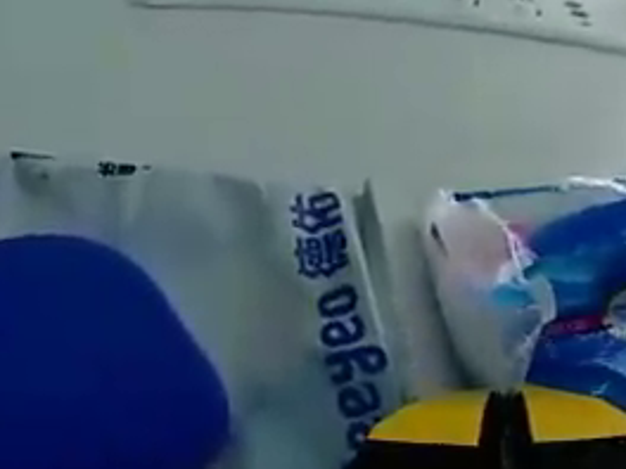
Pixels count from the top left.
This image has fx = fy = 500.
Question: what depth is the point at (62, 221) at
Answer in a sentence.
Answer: The point at (62, 221) has a depth from the camera of 14.5 cm.

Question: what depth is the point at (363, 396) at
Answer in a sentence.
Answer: The point at (363, 396) has a depth from the camera of 12.5 cm.

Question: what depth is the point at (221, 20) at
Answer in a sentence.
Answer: The point at (221, 20) has a depth from the camera of 21.6 cm.

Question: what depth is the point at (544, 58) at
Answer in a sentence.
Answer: The point at (544, 58) has a depth from the camera of 23.6 cm.

